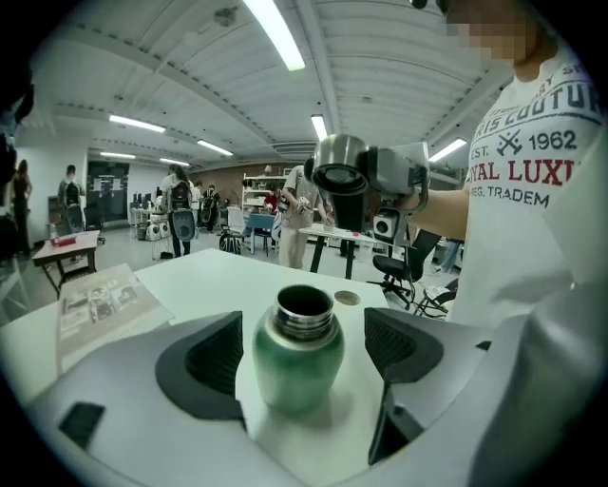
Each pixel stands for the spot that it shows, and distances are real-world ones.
how far is it pixel (273, 175) to pixel (278, 166)
Roughly is fine. Reply in plain English. Answer: Measured point to point, pixel (273, 175) and pixel (278, 166) are 0.3 m apart.
From the camera, how far is pixel (308, 149)? Roughly is fine. Reply in plain English. Answer: The camera depth at pixel (308, 149) is 3.6 m.
distance from pixel (427, 234) to pixel (226, 232)? Roughly is fine. Reply in plain English. Answer: Between pixel (427, 234) and pixel (226, 232), the distance is 3.0 m.
